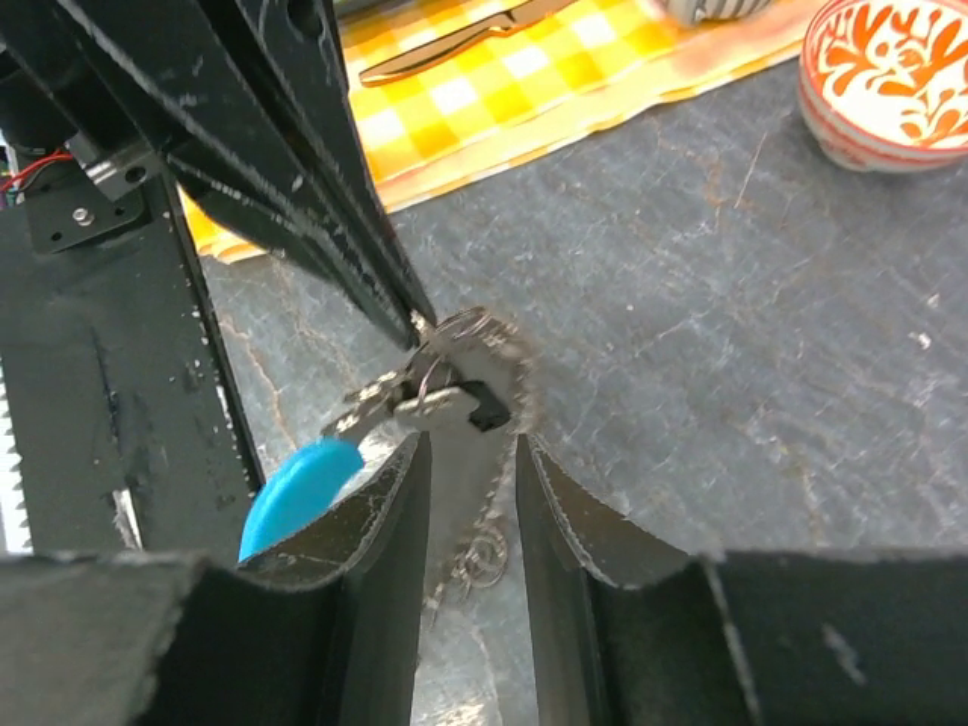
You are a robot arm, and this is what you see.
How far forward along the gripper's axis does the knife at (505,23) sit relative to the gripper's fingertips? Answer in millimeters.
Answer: 353 mm or so.
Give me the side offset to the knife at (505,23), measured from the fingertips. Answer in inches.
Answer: My estimate is 0.8 in to the right.
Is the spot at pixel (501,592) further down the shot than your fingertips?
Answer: Yes.
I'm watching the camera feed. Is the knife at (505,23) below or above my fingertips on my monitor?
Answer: In the 2D image, the knife at (505,23) is above the fingertips.
